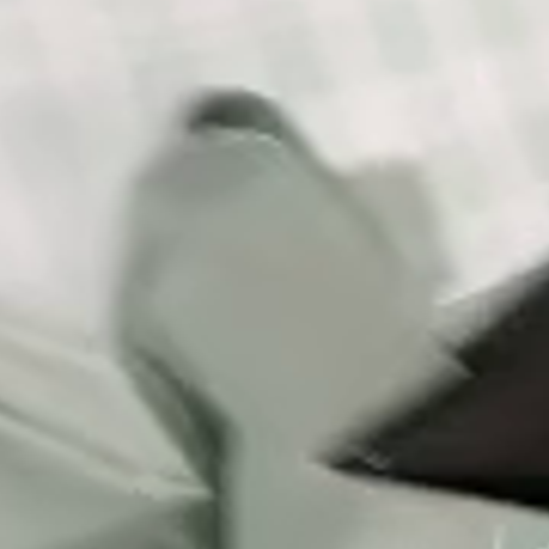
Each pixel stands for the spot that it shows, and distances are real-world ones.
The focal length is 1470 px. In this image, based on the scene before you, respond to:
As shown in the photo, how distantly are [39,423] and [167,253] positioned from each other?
10.2 cm

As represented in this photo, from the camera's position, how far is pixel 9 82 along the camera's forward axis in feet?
1.998

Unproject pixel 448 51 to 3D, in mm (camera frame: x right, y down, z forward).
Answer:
(88, -113, 775)

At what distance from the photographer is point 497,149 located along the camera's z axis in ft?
2.542

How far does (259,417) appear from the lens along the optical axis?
635mm

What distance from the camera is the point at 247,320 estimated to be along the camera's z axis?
647 mm

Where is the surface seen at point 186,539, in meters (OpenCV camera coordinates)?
(-0.036, 0.109, 0.595)

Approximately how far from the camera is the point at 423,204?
0.732m

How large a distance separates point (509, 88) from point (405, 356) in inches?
7.01

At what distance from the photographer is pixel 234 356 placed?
0.637 metres

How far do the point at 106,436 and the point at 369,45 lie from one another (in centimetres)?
26.1

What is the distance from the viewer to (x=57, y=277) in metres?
0.595

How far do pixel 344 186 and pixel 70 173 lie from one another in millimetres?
149

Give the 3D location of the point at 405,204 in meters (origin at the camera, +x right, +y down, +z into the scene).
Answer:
(0.063, -0.034, 0.725)

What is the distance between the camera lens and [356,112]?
0.723 meters

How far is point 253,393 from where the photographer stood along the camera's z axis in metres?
0.637

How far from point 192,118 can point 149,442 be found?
15.3cm

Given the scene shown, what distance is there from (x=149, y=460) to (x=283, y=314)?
103 millimetres
